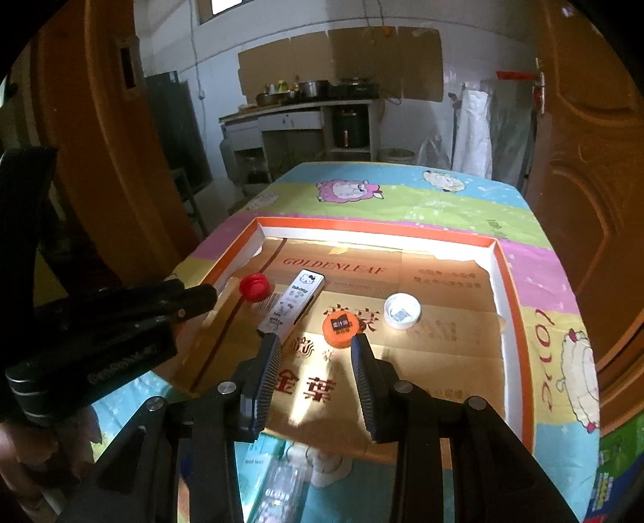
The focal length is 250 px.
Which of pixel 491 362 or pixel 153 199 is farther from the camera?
pixel 153 199

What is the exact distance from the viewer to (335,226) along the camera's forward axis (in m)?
0.288

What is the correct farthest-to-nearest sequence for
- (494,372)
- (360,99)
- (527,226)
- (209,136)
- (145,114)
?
(209,136), (360,99), (527,226), (145,114), (494,372)

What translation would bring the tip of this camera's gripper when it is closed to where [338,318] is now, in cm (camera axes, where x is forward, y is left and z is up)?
(6.9, -1.6, 0.2)

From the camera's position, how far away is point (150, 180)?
0.253m

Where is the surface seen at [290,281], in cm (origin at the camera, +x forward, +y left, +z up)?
(25.6, 2.8, -0.6)

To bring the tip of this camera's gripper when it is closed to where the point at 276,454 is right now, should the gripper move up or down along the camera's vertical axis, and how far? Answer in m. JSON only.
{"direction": "down", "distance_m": 0.081}

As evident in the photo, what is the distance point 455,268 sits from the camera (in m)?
0.240

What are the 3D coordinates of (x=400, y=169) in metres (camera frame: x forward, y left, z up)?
(0.479, -0.178, 0.228)

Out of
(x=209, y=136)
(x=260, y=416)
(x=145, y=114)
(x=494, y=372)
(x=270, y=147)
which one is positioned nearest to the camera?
(x=260, y=416)

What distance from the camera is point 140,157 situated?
8.92 inches

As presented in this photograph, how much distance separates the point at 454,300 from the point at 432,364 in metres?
0.072

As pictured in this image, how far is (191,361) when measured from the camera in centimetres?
20.1

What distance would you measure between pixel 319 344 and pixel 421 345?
84mm

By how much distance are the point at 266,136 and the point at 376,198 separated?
1.659m

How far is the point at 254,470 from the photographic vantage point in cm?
12.2

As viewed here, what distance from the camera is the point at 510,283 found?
17.9cm

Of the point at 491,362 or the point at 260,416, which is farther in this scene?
the point at 491,362

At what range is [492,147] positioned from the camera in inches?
41.09

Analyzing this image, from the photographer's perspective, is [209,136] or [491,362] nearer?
[491,362]

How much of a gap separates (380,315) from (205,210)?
225.2 cm

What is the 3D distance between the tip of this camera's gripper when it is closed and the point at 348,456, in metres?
0.086

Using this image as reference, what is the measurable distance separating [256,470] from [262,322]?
12.2 cm

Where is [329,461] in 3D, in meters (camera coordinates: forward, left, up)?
(0.131, -0.008, -0.123)

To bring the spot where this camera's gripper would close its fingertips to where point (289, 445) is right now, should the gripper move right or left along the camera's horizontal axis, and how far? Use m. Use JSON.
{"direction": "left", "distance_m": 0.021}

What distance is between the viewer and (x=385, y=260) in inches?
10.47

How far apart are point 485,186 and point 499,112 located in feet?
5.361
